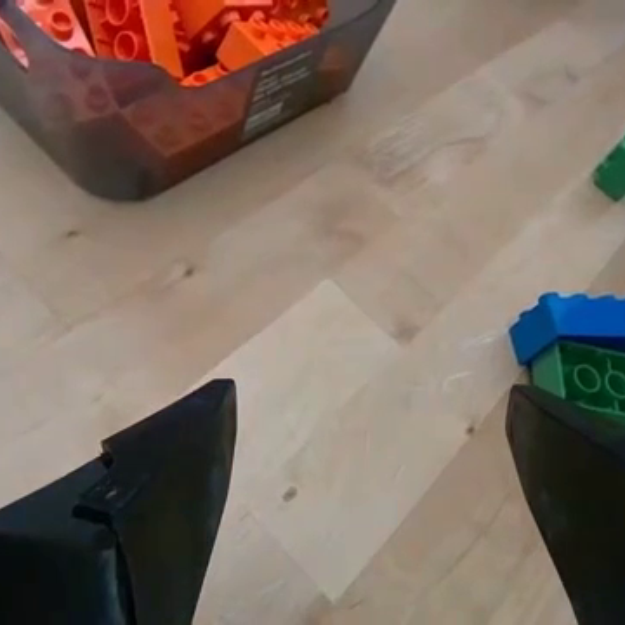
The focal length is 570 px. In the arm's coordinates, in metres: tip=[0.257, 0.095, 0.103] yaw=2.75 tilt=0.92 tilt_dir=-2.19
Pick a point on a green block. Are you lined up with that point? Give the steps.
Green block: pixel (624, 384)
Where the gripper would land if lowered straight down: (260, 528)
Gap right in the picture ≈ 0.161 m
Gap up in the picture ≈ 0.068 m
Picture right, in the arm's axes = (cos(yaw), sin(yaw)) = (cos(2.75), sin(2.75)) = (-0.924, 0.382)
Picture up, in the arm's axes = (-sin(yaw), cos(yaw)) = (-0.382, -0.924)
Move = gap right × picture right + gap up × picture up = 0.161 × (-0.924, 0.382) + 0.068 × (-0.382, -0.924) = (-0.175, -0.001) m
Target = tip + move = (0.257, 0.095) + (-0.175, -0.001) = (0.082, 0.094) m
Distance to move = √((-0.175)² + (-0.001)²) = 0.175 m
Lined up (within 0.02 m)? 0.175 ≥ 0.02, so no
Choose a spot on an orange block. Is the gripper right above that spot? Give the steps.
Orange block: pixel (257, 37)
Where the gripper would land if lowered straight down: (260, 528)
Gap right in the picture ≈ -0.024 m
Gap up in the picture ≈ 0.204 m
Picture right, in the arm's axes = (cos(yaw), sin(yaw)) = (cos(2.75), sin(2.75)) = (-0.924, 0.382)
Picture up, in the arm's axes = (-sin(yaw), cos(yaw)) = (-0.382, -0.924)
Move = gap right × picture right + gap up × picture up = -0.024 × (-0.924, 0.382) + 0.204 × (-0.382, -0.924) = (-0.056, -0.198) m
Target = tip + move = (0.257, 0.095) + (-0.056, -0.198) = (0.201, -0.103) m
Distance to move = √((-0.056)² + (-0.198)²) = 0.206 m
Lined up (within 0.02 m)? 0.206 ≥ 0.02, so no
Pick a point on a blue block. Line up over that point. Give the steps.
Blue block: pixel (617, 323)
Where the gripper would land if lowered straight down: (260, 528)
Gap right in the picture ≈ 0.154 m
Gap up in the picture ≈ 0.091 m
Picture right, in the arm's axes = (cos(yaw), sin(yaw)) = (cos(2.75), sin(2.75)) = (-0.924, 0.382)
Picture up, in the arm's axes = (-sin(yaw), cos(yaw)) = (-0.382, -0.924)
Move = gap right × picture right + gap up × picture up = 0.154 × (-0.924, 0.382) + 0.091 × (-0.382, -0.924) = (-0.177, -0.025) m
Target = tip + move = (0.257, 0.095) + (-0.177, -0.025) = (0.080, 0.070) m
Distance to move = √((-0.177)² + (-0.025)²) = 0.179 m
Lined up to begin with (within 0.02 m)? 0.179 ≥ 0.02, so no
